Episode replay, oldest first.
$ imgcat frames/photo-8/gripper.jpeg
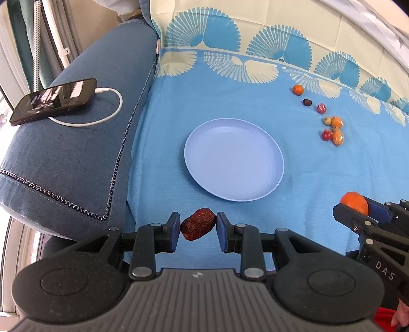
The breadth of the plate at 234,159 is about twenty-one centimetres.
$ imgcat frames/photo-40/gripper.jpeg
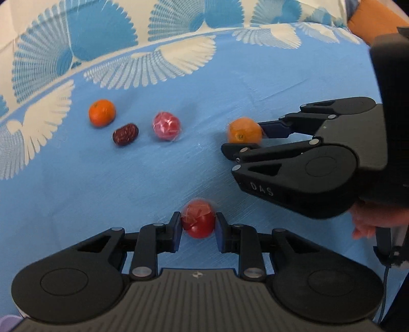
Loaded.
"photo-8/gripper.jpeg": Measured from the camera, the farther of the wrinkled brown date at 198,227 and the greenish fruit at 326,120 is the greenish fruit.
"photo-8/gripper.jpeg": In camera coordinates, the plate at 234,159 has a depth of thirty-nine centimetres.
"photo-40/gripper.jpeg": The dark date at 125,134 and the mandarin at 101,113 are five centimetres apart.
